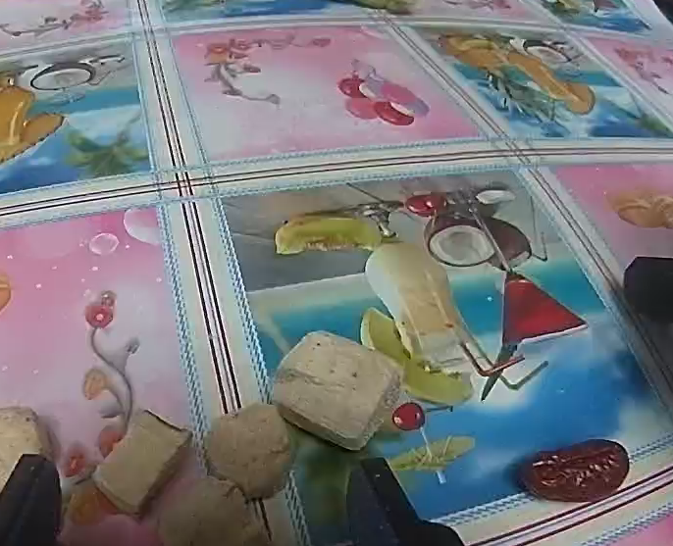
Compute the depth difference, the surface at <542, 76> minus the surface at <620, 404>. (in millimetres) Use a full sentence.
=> Subtracting the depth of the surface at <620, 404> from that of the surface at <542, 76> gives 155 mm.
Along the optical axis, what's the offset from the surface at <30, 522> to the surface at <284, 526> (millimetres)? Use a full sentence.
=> From the camera, the surface at <284, 526> is more distant than the surface at <30, 522> by 49 mm.
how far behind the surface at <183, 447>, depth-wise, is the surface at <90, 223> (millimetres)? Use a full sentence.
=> The depth of the surface at <90, 223> minus the depth of the surface at <183, 447> comes out to 68 mm.
